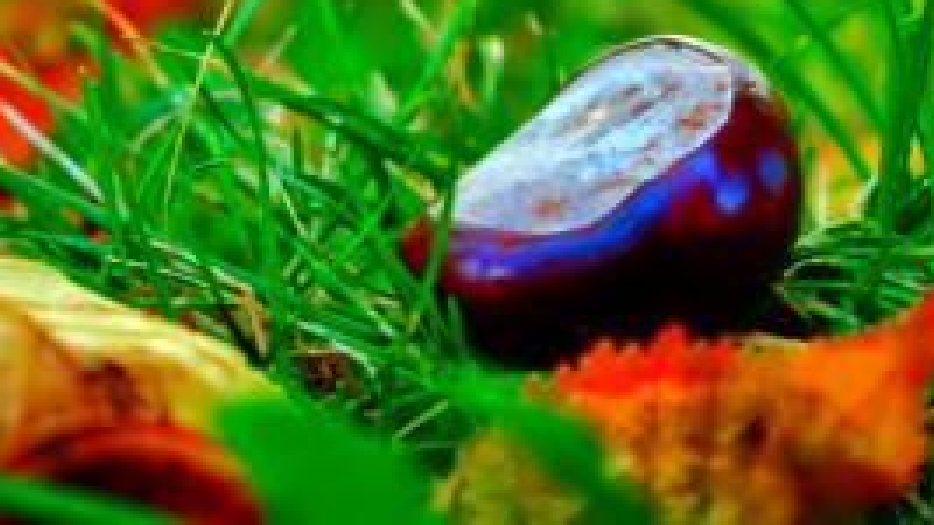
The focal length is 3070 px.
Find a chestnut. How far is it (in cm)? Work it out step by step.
Position in the image: (620, 208)
Endpoints: (456, 299), (785, 113)
Size in pixels = sqrt((785 - 456)**2 + (299 - 113)**2) = 378 px
Actual size ~ 3.1 cm
Distance = focal length * actual size / size in pixels = 3070 * 3.1 / 378 = 25.2 cm
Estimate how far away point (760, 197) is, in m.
0.255
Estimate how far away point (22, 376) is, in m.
0.222
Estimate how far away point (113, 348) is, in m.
0.229
